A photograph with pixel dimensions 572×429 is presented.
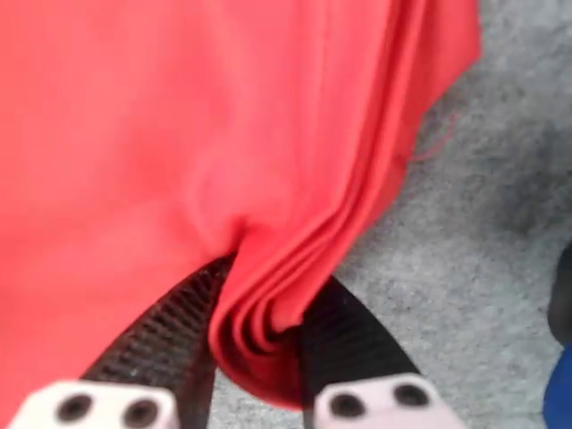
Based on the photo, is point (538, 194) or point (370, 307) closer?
point (538, 194)

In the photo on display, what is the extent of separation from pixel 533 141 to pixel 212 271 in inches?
3.55

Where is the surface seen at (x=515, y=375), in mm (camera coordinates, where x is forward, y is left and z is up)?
(141, -81, -58)

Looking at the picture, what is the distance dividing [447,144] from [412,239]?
2.9 cm

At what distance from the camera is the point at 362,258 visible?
0.12m

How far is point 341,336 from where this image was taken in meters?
0.09

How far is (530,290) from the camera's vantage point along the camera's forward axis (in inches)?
4.77

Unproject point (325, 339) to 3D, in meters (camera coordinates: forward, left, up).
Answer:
(0.093, -0.010, -0.030)

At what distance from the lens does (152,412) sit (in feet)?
0.24

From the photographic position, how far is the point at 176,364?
0.08 m

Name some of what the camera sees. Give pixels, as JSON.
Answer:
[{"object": "red shirt", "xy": [135, 135]}]

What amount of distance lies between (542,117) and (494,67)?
0.058 feet

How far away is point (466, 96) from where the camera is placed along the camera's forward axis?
9.2 cm

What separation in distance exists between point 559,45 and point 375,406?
8.3 centimetres

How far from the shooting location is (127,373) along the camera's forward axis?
0.08 meters

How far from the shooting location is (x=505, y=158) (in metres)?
0.10

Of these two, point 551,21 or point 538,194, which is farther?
point 538,194

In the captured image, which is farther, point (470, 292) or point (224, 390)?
point (224, 390)
